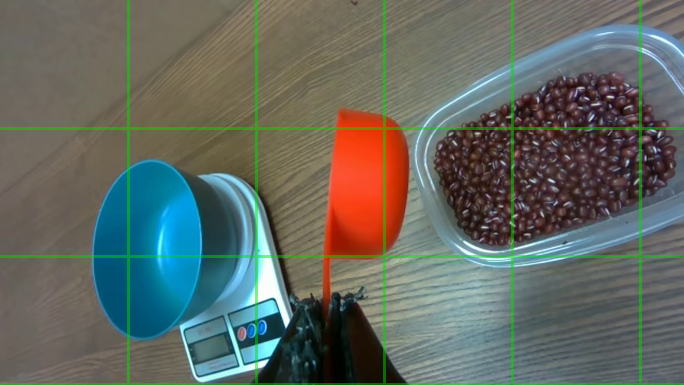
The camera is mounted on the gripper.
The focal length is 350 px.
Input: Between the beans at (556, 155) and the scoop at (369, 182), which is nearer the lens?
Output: the scoop
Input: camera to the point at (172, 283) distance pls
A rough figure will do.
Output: 38cm
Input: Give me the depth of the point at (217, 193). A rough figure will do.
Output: 35cm
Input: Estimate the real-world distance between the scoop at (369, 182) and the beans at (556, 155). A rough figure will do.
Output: 19cm
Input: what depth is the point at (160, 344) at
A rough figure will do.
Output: 44cm
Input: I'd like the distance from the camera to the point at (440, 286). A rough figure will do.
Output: 29cm
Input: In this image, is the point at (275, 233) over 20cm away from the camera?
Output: yep
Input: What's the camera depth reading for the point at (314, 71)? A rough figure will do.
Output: 38cm
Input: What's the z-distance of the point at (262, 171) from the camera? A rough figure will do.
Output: 40cm
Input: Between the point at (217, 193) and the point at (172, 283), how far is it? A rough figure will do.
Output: 12cm
